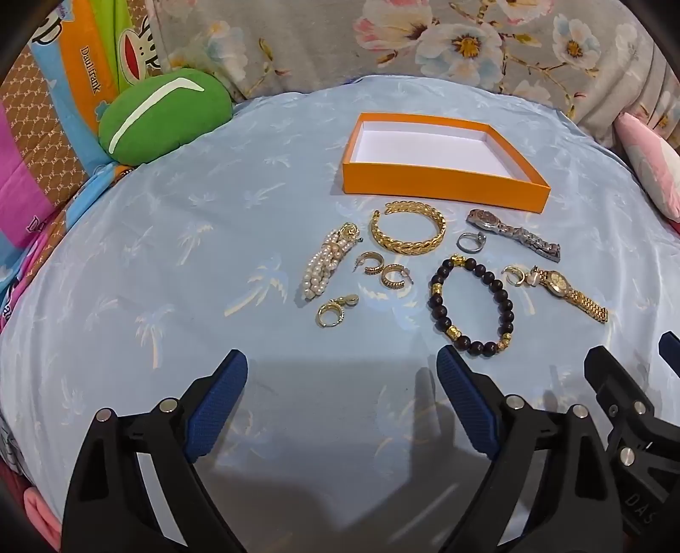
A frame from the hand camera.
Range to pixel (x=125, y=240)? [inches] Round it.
9 inches
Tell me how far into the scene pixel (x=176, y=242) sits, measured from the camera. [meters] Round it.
0.21 meters
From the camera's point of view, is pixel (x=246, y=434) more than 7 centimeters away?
yes
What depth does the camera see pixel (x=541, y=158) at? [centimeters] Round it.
30 centimeters
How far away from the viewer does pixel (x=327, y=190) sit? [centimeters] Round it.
24 centimeters
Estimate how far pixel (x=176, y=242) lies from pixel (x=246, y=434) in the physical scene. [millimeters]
189 millimeters
